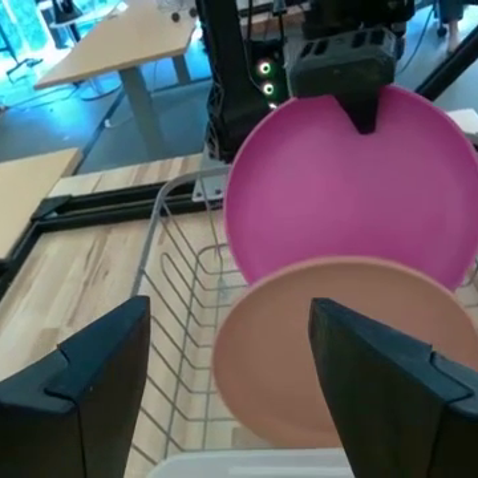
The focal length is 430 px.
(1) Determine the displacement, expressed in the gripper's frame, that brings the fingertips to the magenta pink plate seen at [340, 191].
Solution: 11.1 centimeters right, 2.6 centimeters down and 25.3 centimeters forward
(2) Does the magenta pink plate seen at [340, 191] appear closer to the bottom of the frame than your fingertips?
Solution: No
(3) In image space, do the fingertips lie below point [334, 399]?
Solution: No
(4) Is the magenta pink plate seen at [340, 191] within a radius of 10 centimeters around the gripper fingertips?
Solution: No
